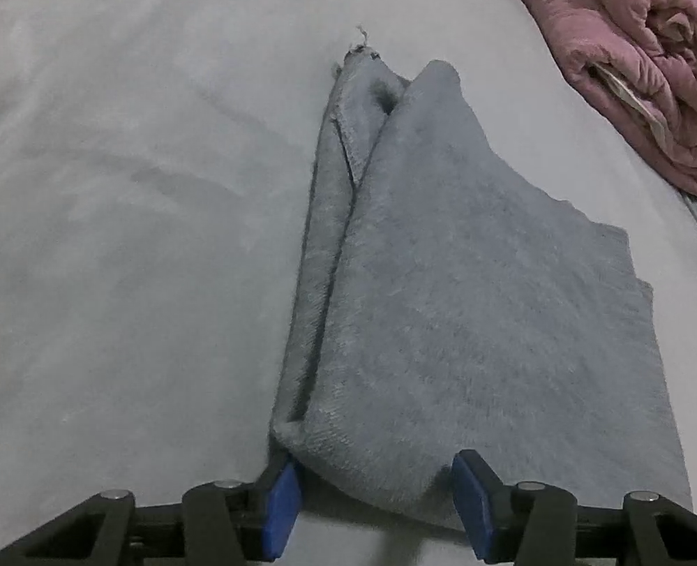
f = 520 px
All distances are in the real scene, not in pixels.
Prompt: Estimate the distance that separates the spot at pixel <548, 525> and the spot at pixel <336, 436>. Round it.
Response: Best guess: 3 inches.

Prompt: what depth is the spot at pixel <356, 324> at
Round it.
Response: It's about 7 inches away.

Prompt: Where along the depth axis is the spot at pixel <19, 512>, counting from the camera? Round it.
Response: About 4 inches from the camera.

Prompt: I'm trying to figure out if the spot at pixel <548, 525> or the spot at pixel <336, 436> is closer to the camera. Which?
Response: Closer: the spot at pixel <548, 525>

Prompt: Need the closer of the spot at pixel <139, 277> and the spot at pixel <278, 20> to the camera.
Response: The spot at pixel <139, 277> is closer.

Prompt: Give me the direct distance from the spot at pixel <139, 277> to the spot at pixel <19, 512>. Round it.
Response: Just about 3 inches.

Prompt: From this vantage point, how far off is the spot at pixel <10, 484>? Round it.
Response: It's about 4 inches away.

